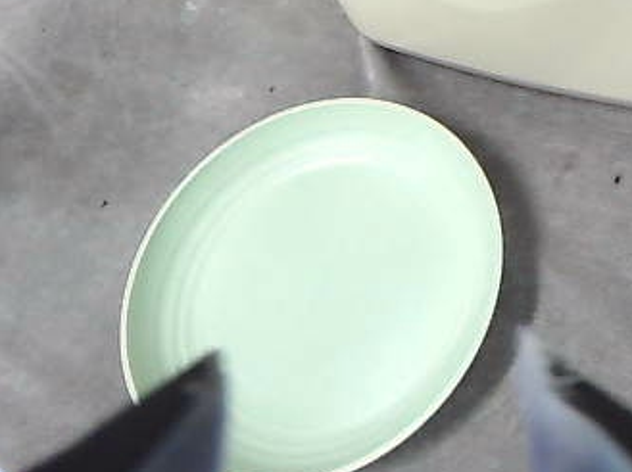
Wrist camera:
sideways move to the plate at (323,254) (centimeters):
left by 3
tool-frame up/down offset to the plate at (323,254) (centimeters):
down by 11
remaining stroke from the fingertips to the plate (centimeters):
28
